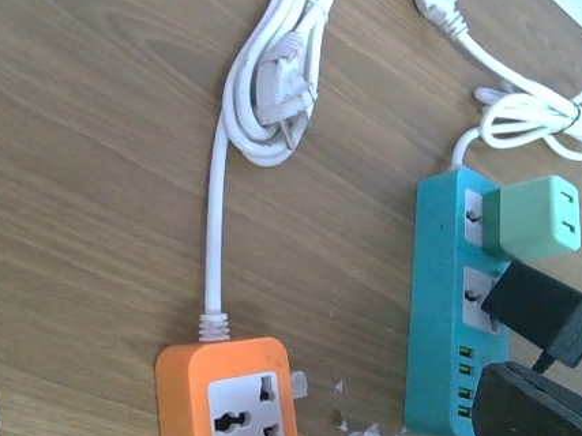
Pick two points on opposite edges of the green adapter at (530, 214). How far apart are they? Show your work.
True size ≈ 4.5 cm
Opposite edges: (529, 179), (533, 258)
Apparent size = √((533 - 529)² + (258 - 179)²) = 79 px
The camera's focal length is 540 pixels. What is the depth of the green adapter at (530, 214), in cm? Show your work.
Depth = focal length · true size / apparent size = 540 · 4.5 / 79 = 30.8 cm
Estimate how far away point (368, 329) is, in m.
0.298
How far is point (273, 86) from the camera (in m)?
0.260
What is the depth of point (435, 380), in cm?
28.7
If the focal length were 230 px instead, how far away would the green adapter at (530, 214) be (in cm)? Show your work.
Depth = focal length · true size / apparent size = 230 · 4.5 / 79 = 13.1 cm
